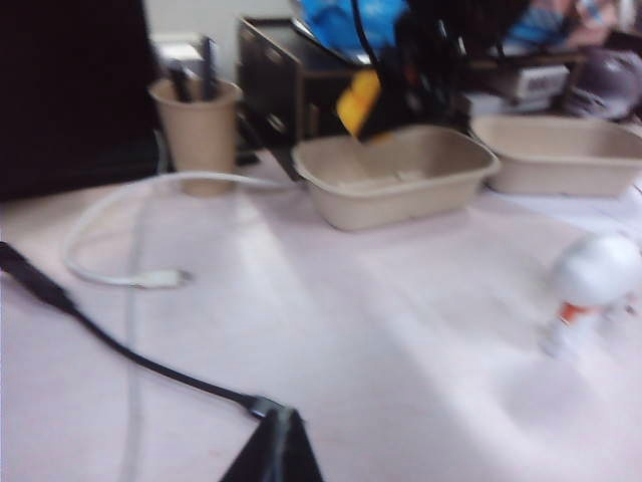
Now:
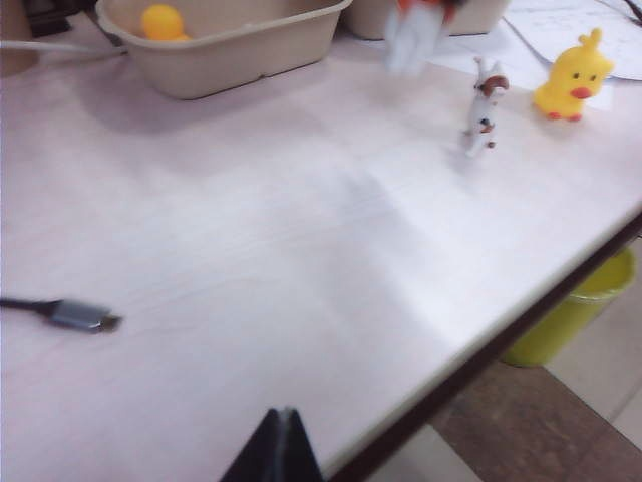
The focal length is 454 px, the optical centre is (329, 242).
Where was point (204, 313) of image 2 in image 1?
[363, 426]
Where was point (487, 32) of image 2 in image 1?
[618, 198]
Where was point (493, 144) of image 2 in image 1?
[632, 311]
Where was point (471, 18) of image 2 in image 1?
[604, 186]
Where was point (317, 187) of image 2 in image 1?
[460, 325]
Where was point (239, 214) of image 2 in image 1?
[392, 339]
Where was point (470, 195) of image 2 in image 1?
[609, 356]
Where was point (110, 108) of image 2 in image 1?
[289, 232]
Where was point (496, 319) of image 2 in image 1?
out of view
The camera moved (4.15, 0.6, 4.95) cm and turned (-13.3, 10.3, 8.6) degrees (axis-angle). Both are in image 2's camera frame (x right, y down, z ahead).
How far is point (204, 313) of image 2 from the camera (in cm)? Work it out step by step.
Same point in image 1: (363, 426)
Lens distortion: small
With the camera's turn undone = (363, 426) rotated by (13.3, -10.3, -8.6) degrees = (299, 311)
Disparity in x = 299 - 204 = 95 px
Pixels from centre = 299 - 329 = -30 px
Depth = (focal length * move right - pixels from centre * move ahead) / disparity = (454 * 4.15 - (-30) * 4.95) / 95 = (1884.1 - (-148.5)) / 95 = 2032.6 / 95 = 21.4 cm
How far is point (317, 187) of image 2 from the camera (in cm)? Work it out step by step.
Same point in image 1: (460, 325)
Lens distortion: small
With the camera's turn undone = (460, 325) rotated by (13.3, -10.3, -8.6) degrees = (377, 204)
Disparity in x = 377 - 317 = 60 px
Pixels from centre = 377 - 329 = 48 px
Depth = (focal length * move right - pixels from centre * move ahead) / disparity = (454 * 4.15 - 48 * 4.95) / 60 = (1884.1 - 237.6) / 60 = 1646.5 / 60 = 27.4 cm
